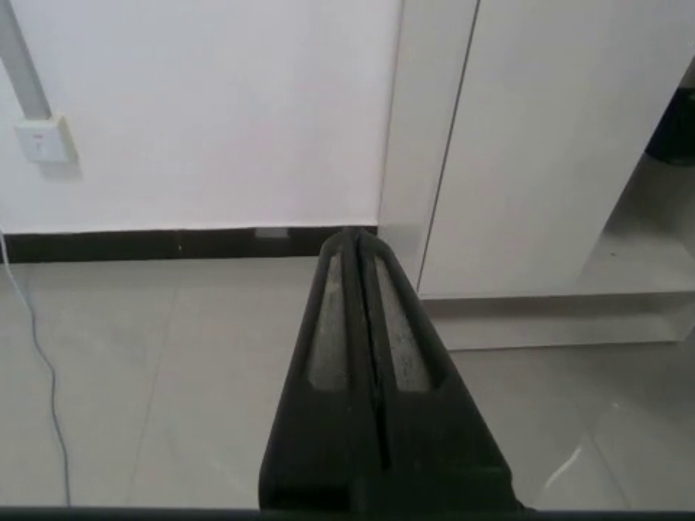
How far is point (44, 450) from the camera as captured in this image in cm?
67.8

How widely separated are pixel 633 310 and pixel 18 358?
1.164m

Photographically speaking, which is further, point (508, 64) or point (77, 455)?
point (77, 455)

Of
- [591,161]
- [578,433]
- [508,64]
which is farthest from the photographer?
[578,433]

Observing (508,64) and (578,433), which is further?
(578,433)

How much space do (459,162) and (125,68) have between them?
0.556m

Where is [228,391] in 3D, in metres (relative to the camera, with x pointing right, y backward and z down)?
(-0.205, -0.782, 0.223)

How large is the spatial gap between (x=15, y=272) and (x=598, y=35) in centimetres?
106.3

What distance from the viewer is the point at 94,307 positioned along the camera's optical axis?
870 mm

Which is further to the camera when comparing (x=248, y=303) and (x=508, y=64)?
(x=248, y=303)

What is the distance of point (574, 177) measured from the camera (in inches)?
25.84

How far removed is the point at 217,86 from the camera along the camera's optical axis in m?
0.783

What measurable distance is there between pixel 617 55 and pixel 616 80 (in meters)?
0.030

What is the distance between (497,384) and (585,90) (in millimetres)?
506

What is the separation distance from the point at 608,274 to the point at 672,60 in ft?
1.299

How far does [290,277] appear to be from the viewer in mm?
974

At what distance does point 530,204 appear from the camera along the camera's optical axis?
2.211 feet

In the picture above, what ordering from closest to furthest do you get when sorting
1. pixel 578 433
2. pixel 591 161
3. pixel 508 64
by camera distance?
pixel 508 64, pixel 591 161, pixel 578 433

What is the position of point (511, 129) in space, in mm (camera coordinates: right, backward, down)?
(200, -591, -161)

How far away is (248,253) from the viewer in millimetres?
991

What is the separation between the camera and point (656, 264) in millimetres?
882

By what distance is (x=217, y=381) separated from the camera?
0.793 metres

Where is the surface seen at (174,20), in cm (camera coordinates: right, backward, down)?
(-27.1, -71.4, -37.4)
